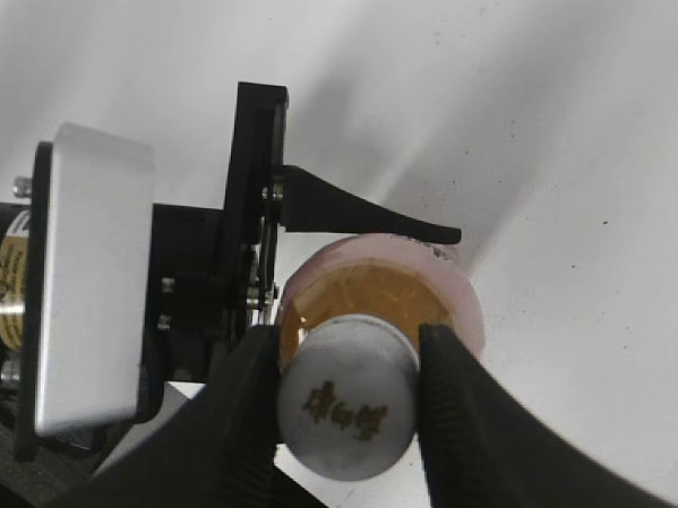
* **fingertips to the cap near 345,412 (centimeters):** 1.2
